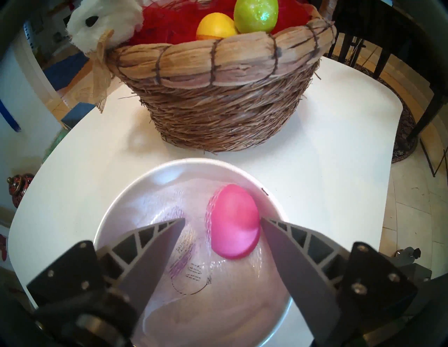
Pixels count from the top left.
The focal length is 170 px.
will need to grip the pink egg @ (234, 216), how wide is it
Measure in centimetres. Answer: 3.3
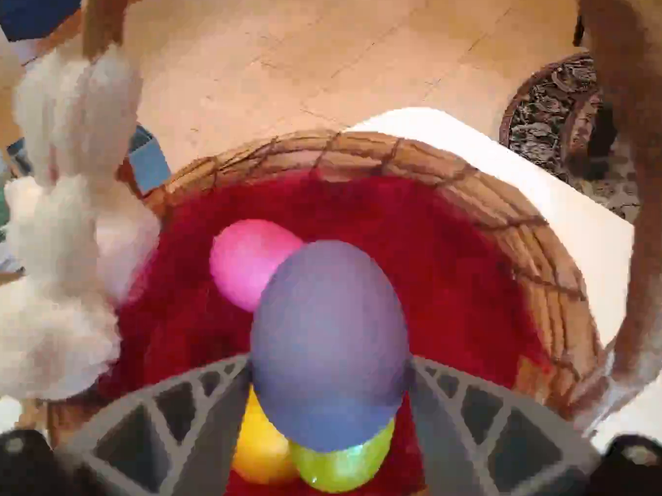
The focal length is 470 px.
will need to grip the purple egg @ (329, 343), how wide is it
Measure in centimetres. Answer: 3.9
